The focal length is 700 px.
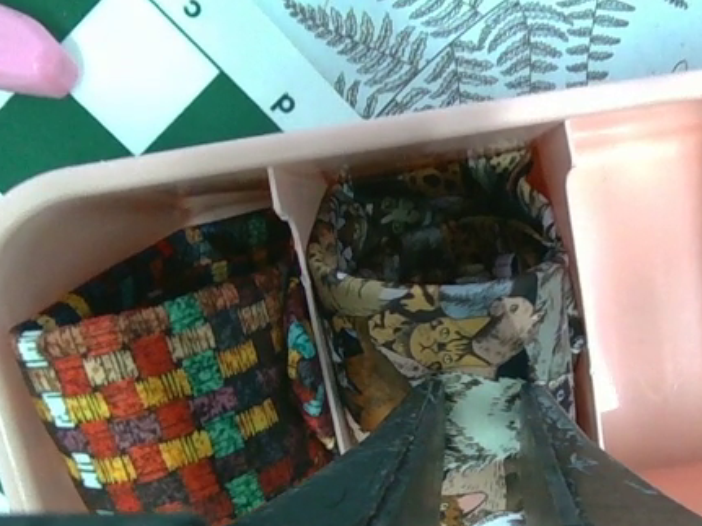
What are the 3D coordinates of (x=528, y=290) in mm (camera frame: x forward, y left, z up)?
(136, -35, -5)

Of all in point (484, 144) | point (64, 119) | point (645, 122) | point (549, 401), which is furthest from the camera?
point (64, 119)

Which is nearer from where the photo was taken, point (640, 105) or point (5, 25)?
point (640, 105)

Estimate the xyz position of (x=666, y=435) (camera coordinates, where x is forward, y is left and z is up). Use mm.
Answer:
(213, -103, -57)

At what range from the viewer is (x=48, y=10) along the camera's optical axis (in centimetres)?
22.7

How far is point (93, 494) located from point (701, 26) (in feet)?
0.67

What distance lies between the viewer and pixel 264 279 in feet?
0.50

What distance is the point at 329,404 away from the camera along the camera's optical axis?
6.00 inches

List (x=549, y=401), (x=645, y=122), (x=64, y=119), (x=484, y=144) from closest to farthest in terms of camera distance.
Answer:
(x=549, y=401)
(x=484, y=144)
(x=645, y=122)
(x=64, y=119)

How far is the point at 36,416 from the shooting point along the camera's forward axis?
154 mm

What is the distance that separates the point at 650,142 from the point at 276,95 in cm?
11.5

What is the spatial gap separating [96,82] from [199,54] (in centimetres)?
3.1

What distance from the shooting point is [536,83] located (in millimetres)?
210

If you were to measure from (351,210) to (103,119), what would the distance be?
0.10 meters

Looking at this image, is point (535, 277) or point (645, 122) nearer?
point (535, 277)

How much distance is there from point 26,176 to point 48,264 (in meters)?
0.08

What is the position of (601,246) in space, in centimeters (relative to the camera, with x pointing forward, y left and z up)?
(21.0, -7.8, 0.5)

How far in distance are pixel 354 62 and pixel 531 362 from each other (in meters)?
0.12

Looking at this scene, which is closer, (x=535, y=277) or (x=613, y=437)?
(x=535, y=277)

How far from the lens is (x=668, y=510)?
0.237 ft

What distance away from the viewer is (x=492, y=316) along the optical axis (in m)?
0.14

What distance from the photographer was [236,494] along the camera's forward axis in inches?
5.57

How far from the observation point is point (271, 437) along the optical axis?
0.479 ft
